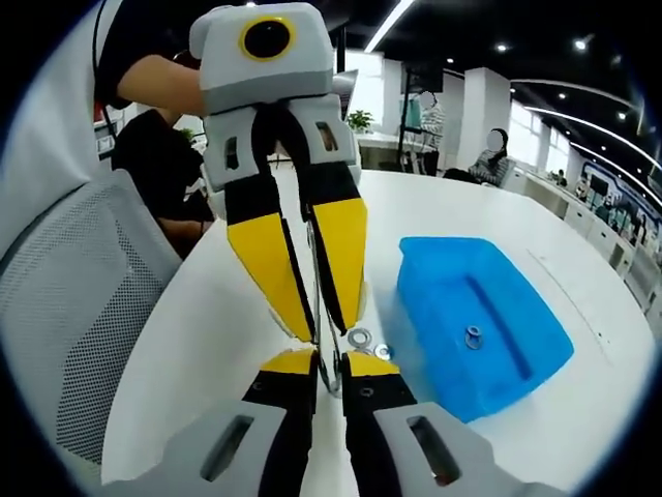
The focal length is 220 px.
**Find out if the spot at <204, 390> is farther than 0.3 m from the camera
(Y/N)**
N

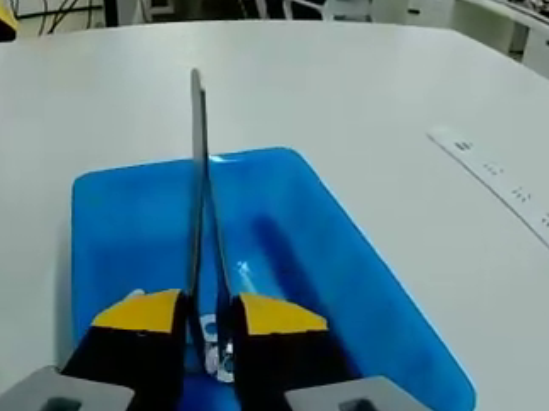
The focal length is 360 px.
**Find out if the spot at <196, 51> is farther than 0.3 m from the camera
(Y/N)**
Y

